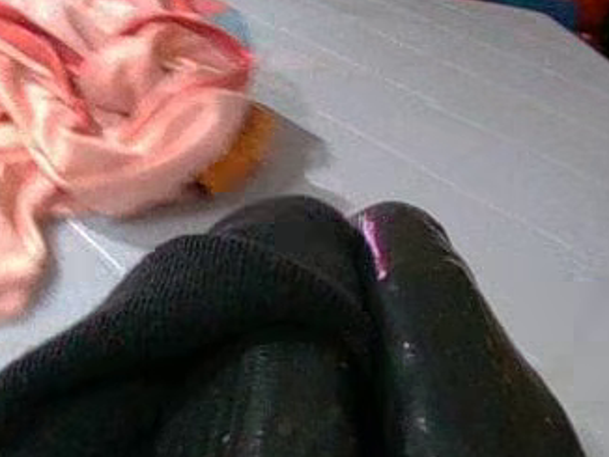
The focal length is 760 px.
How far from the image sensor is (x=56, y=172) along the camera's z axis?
28.2 centimetres

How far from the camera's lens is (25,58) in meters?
0.330

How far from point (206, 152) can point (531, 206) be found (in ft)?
0.669

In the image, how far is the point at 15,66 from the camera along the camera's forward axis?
1.093ft

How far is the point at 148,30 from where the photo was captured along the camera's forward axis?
32.2 cm

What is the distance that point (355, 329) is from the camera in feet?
0.211

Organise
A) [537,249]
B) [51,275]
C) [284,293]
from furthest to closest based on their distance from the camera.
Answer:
[537,249]
[51,275]
[284,293]

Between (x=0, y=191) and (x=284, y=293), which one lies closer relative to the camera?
(x=284, y=293)

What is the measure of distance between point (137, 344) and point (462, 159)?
0.409m

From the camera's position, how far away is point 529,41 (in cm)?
80.5

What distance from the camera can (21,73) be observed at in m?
0.333

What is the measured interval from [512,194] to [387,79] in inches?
6.95

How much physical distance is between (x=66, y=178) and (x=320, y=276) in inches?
9.32

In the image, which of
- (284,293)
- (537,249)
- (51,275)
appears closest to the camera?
(284,293)

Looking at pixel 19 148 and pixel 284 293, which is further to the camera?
pixel 19 148

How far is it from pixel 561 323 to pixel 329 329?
0.277m

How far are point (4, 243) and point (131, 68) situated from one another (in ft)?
0.332

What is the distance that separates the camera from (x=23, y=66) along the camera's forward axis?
33.2 cm

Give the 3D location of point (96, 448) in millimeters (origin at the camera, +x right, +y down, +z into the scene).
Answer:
(-17, 17, 61)

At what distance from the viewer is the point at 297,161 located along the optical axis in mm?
393

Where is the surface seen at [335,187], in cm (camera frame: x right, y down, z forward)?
(1.5, -2.0, 37.4)

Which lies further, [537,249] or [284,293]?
[537,249]

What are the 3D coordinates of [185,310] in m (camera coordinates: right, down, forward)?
(-0.010, 0.007, 0.063)
